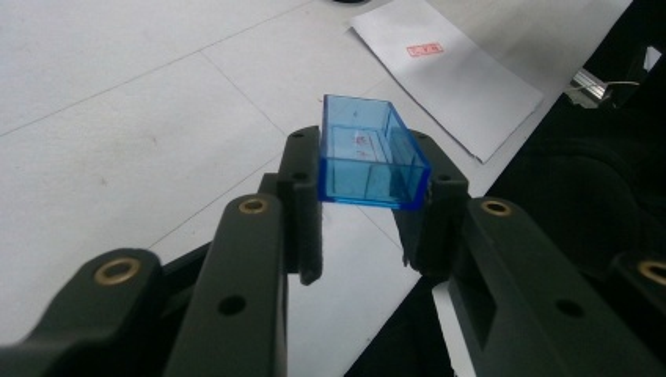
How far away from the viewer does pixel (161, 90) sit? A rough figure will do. About 20 centimeters
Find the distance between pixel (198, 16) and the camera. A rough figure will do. About 24 centimeters
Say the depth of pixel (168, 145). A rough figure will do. About 19 centimeters
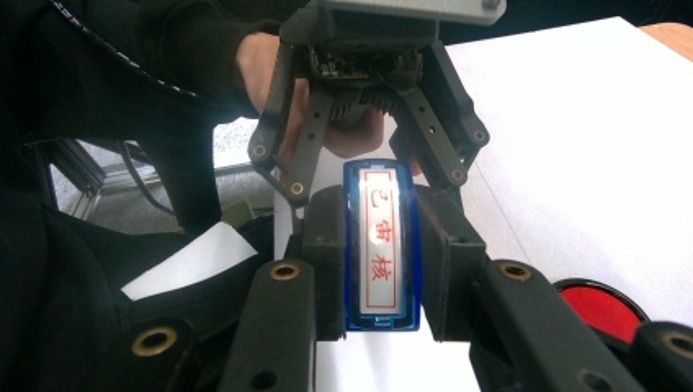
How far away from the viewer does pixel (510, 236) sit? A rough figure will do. About 29 centimeters
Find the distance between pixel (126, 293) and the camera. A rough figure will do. About 29 centimeters
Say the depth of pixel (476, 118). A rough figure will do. About 16 centimeters
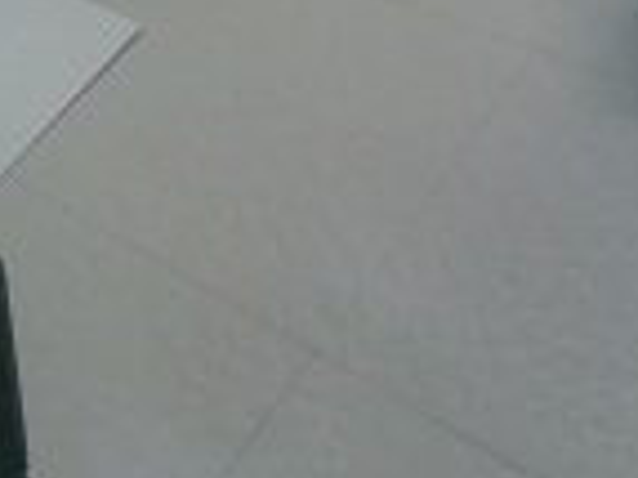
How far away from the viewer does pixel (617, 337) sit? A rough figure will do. About 19 centimeters
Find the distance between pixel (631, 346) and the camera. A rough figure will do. About 18 centimeters
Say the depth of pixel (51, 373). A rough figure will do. About 21 centimeters
